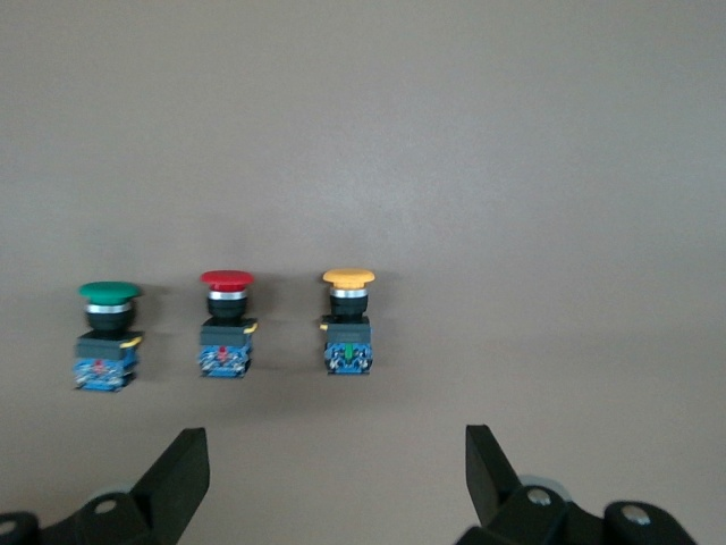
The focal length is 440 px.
**If the image is given a quarter turn clockwise, would the yellow button seen at column 344, row 278 end up above or below the red button seen at column 222, row 281?**
Below

**If you widened the canvas to add room next to the yellow button seen at column 344, row 278 on the side away from the red button seen at column 222, row 281, which edge would you extend, right or left?**
Right

